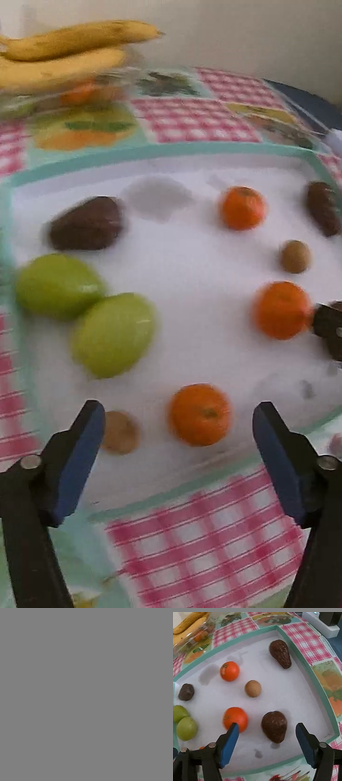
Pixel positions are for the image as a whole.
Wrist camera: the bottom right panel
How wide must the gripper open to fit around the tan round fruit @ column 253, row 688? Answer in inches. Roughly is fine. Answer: 1 inch
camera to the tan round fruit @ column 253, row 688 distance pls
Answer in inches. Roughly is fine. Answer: 6 inches
